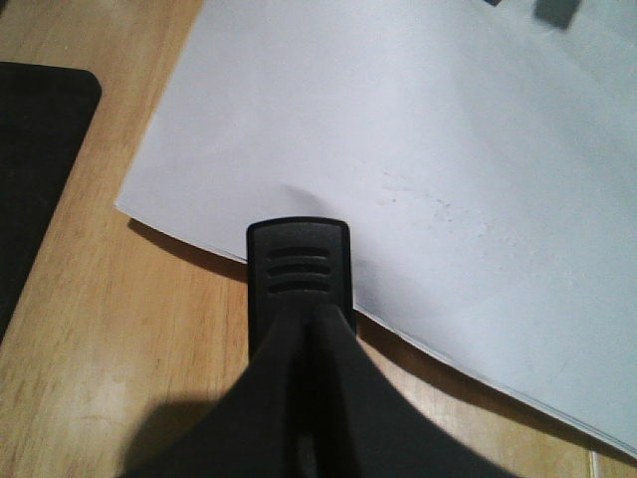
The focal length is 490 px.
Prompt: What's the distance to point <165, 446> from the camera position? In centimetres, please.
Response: It's about 20.8 cm away.

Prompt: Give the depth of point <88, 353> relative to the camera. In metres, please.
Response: Approximately 0.227 m.

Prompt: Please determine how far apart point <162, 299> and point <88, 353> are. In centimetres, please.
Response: Looks like 4.0 cm.

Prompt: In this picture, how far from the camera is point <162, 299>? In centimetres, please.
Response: 23.4 cm from the camera.

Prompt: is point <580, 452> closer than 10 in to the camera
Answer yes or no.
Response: Yes.

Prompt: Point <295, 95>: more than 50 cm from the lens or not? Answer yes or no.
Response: No.

